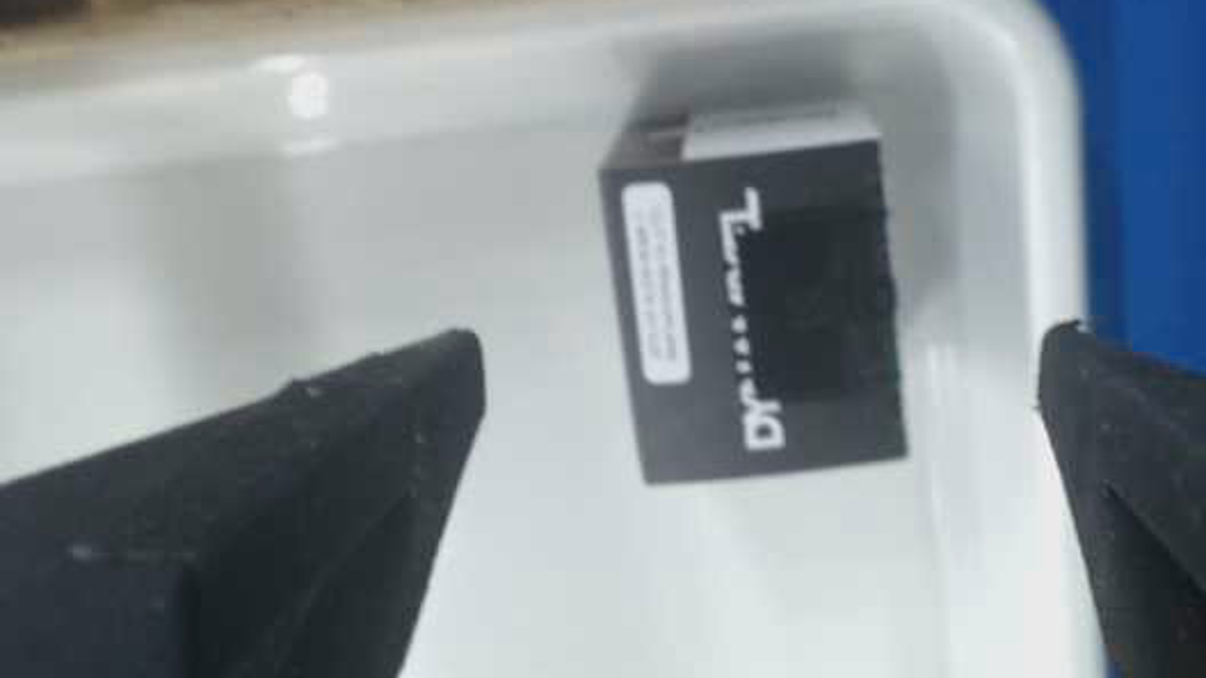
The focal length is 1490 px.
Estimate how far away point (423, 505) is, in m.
0.138
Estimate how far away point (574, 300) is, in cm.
30.8
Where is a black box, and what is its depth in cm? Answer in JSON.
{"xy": [743, 218], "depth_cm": 24.7}
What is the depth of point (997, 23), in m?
0.254
